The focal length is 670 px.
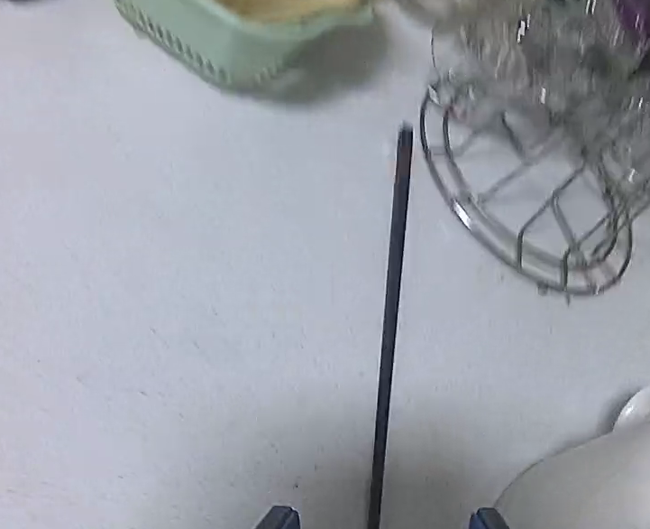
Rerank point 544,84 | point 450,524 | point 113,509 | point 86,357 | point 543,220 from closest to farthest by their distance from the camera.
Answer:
point 113,509
point 86,357
point 450,524
point 544,84
point 543,220

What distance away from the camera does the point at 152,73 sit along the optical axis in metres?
0.335

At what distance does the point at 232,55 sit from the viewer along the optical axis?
31.4 centimetres

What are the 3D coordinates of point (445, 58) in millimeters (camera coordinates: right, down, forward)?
(79, -143, 445)

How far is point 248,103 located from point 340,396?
0.531 feet

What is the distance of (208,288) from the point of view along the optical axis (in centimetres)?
28.6

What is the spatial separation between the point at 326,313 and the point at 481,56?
0.569 feet

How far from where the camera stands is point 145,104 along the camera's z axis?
1.057 feet

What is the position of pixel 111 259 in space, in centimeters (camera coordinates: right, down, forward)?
(-8.9, -0.4, 27.5)

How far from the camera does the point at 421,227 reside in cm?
35.6

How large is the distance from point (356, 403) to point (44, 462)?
13.4cm

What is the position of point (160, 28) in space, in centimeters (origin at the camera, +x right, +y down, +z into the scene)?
(-8.5, -12.3, 32.7)

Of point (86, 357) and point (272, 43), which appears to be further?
point (272, 43)

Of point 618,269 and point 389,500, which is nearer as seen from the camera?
point 389,500

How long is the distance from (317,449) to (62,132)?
0.184 meters

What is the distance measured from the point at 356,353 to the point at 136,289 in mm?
101

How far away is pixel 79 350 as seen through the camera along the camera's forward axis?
25.0 cm

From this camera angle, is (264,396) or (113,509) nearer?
(113,509)

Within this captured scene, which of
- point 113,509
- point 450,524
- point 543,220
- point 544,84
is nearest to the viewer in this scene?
point 113,509

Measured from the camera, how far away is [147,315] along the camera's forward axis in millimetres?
269

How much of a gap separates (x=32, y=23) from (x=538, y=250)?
31.3 centimetres

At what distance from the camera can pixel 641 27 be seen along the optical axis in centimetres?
33.3

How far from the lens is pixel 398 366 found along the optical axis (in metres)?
0.307
